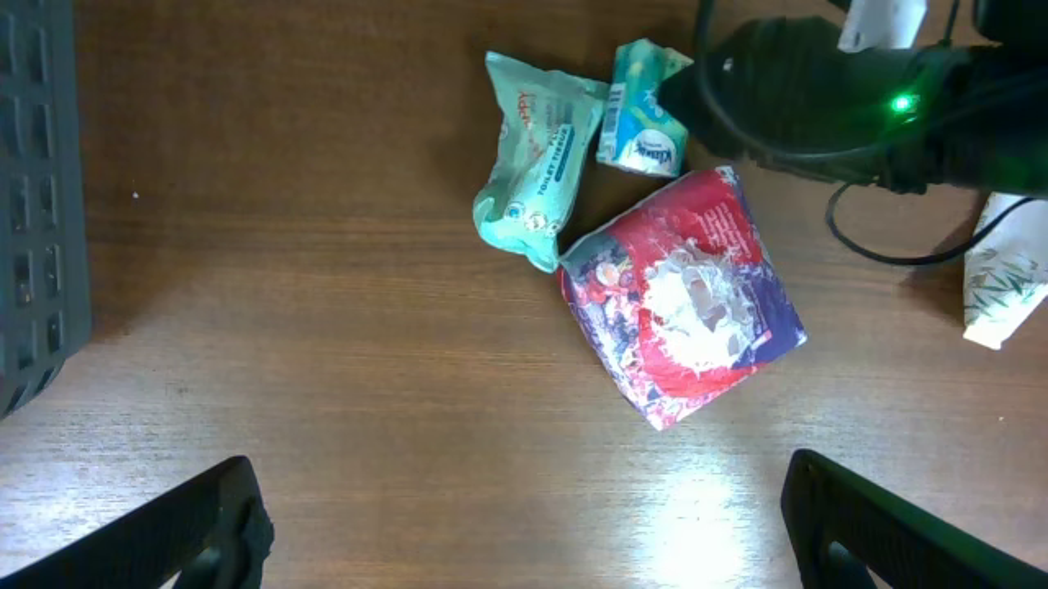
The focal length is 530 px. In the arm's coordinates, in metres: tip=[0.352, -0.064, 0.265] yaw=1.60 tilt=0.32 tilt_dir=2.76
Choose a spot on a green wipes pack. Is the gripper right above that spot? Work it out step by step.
Green wipes pack: at (551, 100)
Spot straight below the gripper: (469, 280)
Error right in the image ~ 0.047 m
Error up in the image ~ 0.113 m
Image right, in the arm's axes = (cos(yaw), sin(yaw)) = (cos(1.60), sin(1.60)) = (-0.029, 1.000)
Image up, in the arm's axes = (-sin(yaw), cos(yaw)) = (-1.000, -0.029)
Move = error right * image right + error up * image up = 0.047 * (-0.029, 1.000) + 0.113 * (-1.000, -0.029) = (-0.114, 0.044) m
Goal = tip + move = (0.352, -0.064) + (-0.114, 0.044) = (0.238, -0.020) m
Distance to move = sqrt((-0.114)**2 + 0.044**2) = 0.122 m
Lined up (within 0.02 m)? 0.122 >= 0.02, so no
